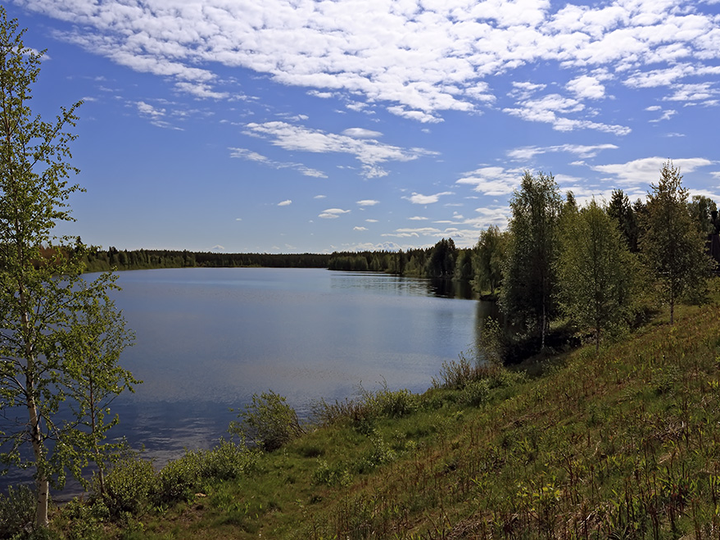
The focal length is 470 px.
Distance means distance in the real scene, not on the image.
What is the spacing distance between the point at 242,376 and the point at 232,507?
19.7 meters

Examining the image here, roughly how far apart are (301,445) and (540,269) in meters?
25.6

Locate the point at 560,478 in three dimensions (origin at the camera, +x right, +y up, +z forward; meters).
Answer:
(3.20, -3.33, 7.51)

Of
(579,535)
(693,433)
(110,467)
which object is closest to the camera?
(579,535)

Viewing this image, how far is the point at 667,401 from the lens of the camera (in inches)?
364

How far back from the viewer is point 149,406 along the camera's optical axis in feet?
84.2

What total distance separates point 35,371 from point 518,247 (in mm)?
33180

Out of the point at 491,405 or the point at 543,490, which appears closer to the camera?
the point at 543,490

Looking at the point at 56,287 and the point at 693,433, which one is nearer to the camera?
the point at 693,433

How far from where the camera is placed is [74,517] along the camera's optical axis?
39.7ft

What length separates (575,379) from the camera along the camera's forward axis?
14.4m

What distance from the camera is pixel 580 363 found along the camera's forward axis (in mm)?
19256

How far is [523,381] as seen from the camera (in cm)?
2188

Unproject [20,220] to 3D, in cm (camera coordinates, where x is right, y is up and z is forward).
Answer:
(-767, 113, 1062)

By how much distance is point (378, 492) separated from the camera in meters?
10.4

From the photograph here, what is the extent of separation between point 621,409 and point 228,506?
1034 cm

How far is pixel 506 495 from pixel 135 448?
17442 mm

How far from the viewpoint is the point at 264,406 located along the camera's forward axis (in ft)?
65.4

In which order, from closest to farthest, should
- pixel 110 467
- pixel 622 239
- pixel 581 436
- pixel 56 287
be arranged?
pixel 581 436 < pixel 56 287 < pixel 110 467 < pixel 622 239

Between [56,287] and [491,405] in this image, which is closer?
[56,287]

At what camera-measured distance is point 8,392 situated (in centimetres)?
1035

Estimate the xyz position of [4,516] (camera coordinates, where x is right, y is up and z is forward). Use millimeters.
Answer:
(-8856, -6146, 11703)

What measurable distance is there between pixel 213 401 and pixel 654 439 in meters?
23.6
